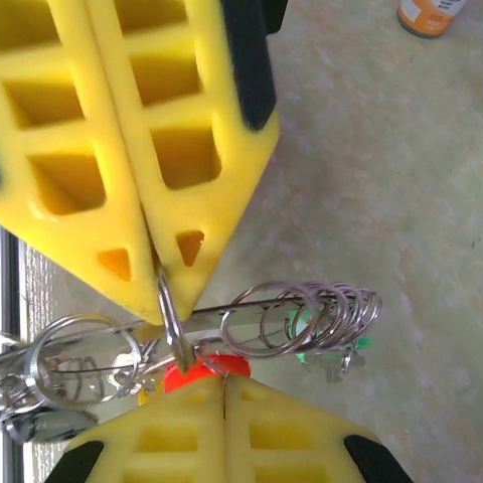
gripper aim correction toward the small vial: right: 19.8 centimetres; up: 11.0 centimetres
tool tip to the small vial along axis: 35.3 centimetres
